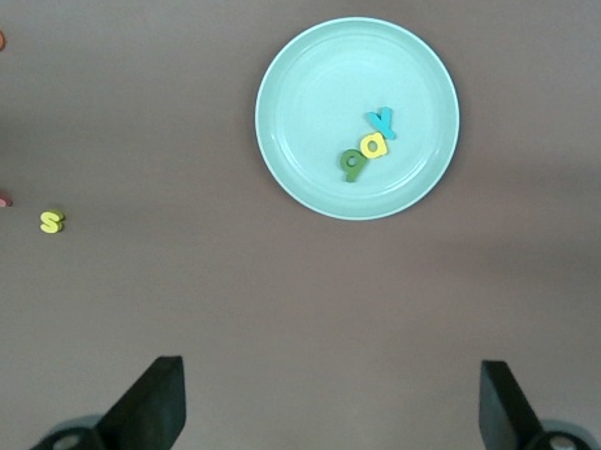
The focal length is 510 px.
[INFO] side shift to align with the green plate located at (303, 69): 51 millimeters to the left
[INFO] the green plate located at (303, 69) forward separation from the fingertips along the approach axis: 349 millimeters
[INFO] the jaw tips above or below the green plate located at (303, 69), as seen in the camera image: below
